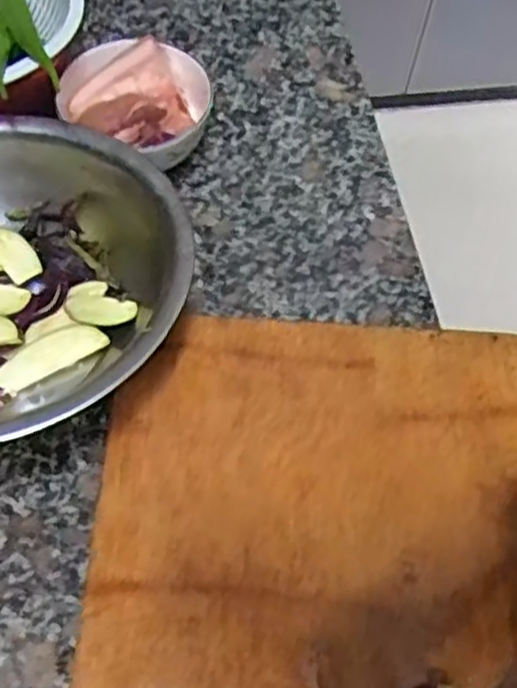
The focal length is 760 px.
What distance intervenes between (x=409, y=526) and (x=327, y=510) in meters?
0.052

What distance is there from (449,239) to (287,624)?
1.486 metres

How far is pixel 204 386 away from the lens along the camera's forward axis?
524 millimetres

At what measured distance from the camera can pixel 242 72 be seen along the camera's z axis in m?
0.704

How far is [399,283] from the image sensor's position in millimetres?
598

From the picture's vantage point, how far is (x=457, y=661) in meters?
0.448

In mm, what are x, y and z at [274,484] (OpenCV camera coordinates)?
(10, 91, 492)

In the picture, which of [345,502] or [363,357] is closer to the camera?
[345,502]

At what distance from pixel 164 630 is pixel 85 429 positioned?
15.0 centimetres

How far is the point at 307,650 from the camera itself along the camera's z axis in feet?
1.466

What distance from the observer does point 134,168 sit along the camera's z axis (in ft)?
1.793

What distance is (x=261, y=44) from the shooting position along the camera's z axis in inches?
28.56

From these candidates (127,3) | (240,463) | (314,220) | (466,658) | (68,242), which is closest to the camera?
(466,658)

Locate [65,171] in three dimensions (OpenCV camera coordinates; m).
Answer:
(-0.145, -0.130, 0.561)

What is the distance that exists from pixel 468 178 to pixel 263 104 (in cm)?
120.6

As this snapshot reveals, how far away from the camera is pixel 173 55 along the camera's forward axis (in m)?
0.623

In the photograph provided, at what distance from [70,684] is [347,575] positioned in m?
0.173

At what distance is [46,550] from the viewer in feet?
1.581

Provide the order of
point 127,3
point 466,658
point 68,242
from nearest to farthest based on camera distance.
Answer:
point 466,658
point 68,242
point 127,3

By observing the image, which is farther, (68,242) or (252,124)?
(252,124)

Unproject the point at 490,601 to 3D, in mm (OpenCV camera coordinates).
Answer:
(139, 154, 464)

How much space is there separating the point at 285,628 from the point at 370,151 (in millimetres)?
407

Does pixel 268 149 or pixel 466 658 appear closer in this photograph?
pixel 466 658
